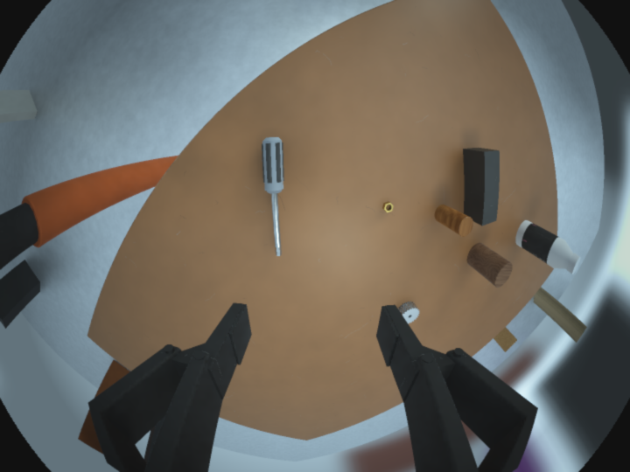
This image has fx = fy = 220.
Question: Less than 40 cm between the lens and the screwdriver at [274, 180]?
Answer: yes

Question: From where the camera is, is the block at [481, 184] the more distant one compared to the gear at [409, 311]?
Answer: no

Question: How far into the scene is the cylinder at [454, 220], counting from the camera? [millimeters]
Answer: 198 mm

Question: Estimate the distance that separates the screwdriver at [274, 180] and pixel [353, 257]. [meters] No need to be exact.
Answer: 0.12 m

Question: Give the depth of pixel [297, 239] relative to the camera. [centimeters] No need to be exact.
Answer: 22 cm

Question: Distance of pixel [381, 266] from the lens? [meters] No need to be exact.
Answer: 0.25 m

